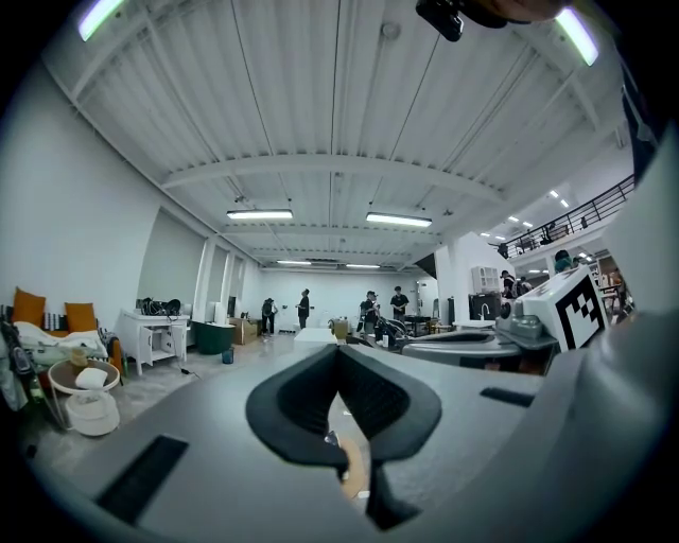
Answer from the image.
(1) Estimate the real-world distance between the point at (x=386, y=162) and the point at (x=205, y=181). Round it.
Solution: 2.7 m
(2) Depth-wise, the point at (x=359, y=296) or the point at (x=205, y=181): which comes first?
Solution: the point at (x=205, y=181)
(3) Estimate depth: the point at (x=294, y=238). Round it.
Solution: 4.0 m
(4) Depth of the point at (x=452, y=329) from the viewer? Round it.
Solution: 2.9 m
(5) What distance separates the point at (x=359, y=296) from the point at (x=401, y=274)? Round it.
Solution: 1.6 m
(6) How far are the point at (x=361, y=193) and the point at (x=294, y=238) from each other? Round it.
Solution: 2.2 m
(7) What depth does the camera see the point at (x=361, y=193) at? Round it.
Solution: 2.4 m
